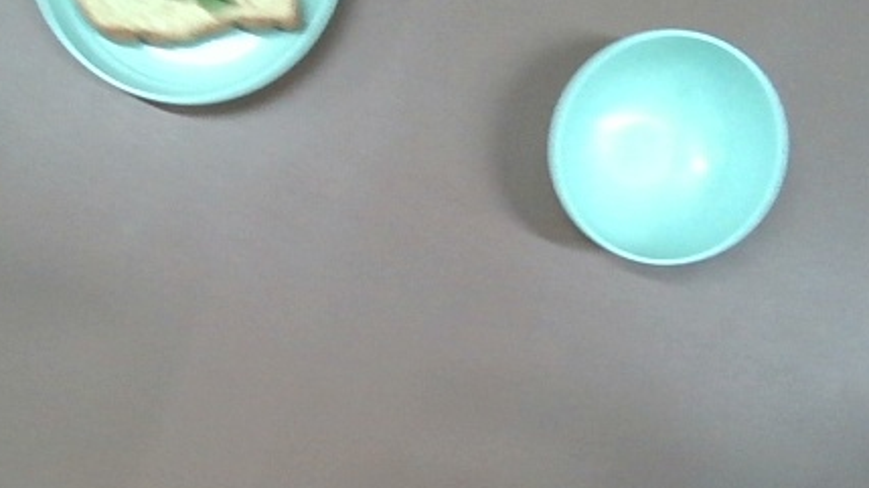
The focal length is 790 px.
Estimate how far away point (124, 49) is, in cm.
50.6
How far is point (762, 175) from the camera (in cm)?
46.2
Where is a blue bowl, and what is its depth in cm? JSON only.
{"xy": [667, 144], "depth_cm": 49.5}
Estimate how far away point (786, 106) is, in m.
0.50
